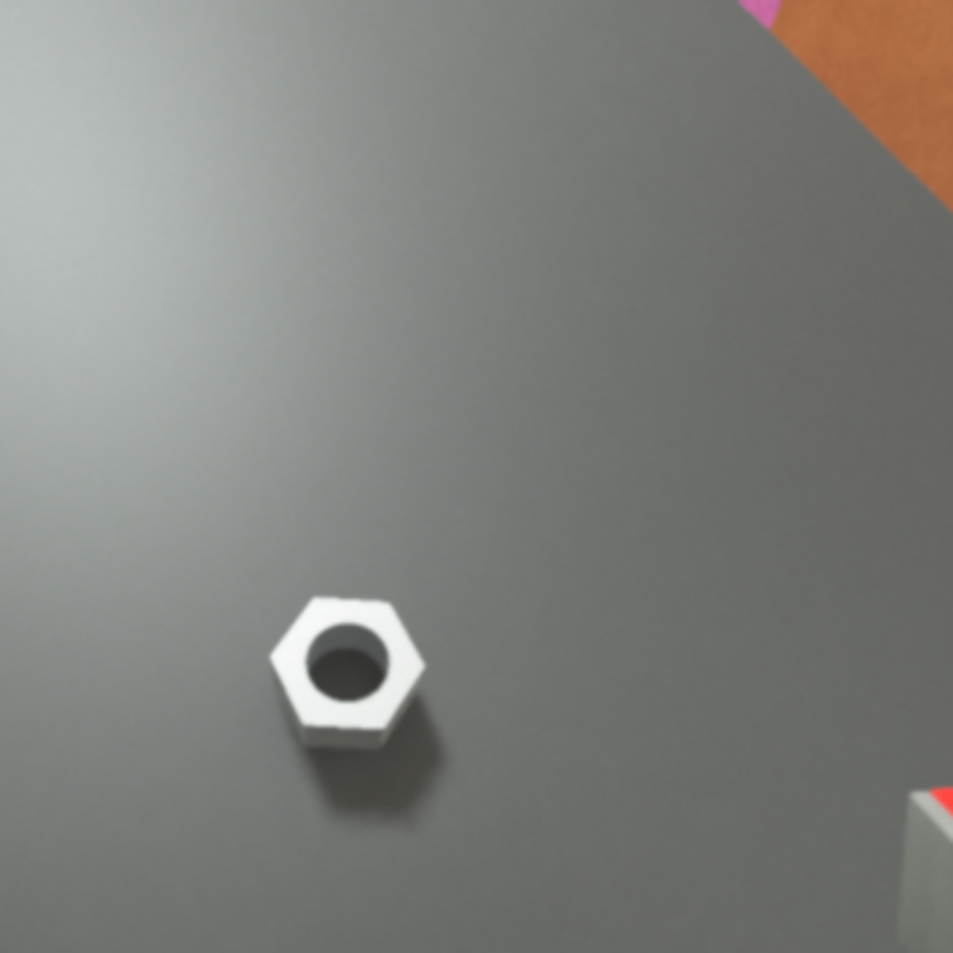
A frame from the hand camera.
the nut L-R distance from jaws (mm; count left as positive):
+12
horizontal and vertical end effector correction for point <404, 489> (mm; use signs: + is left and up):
[+2, +15]
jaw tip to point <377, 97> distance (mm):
251
